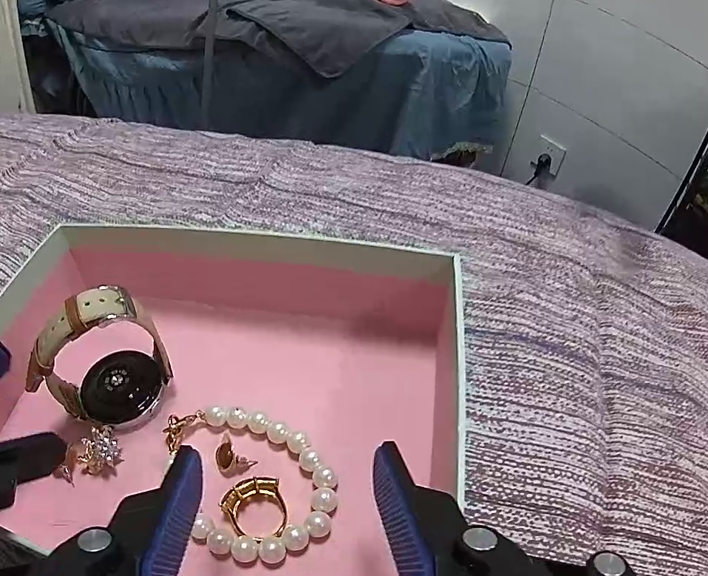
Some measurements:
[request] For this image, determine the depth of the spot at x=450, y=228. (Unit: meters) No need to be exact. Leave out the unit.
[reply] 0.29
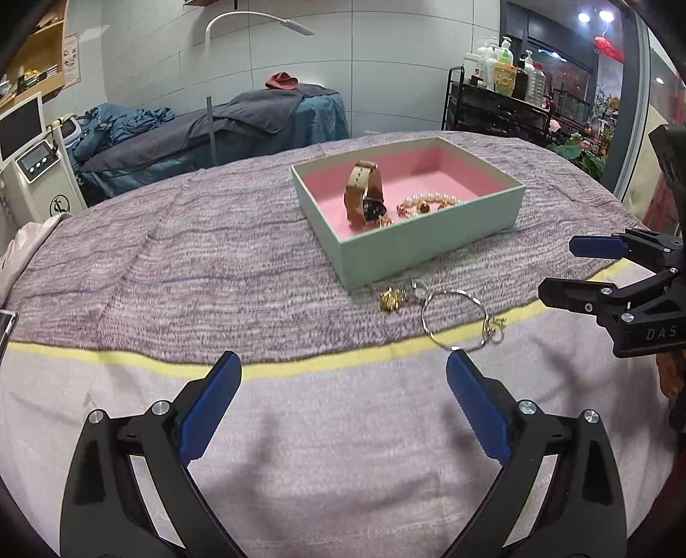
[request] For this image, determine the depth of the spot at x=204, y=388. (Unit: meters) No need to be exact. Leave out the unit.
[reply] 0.08
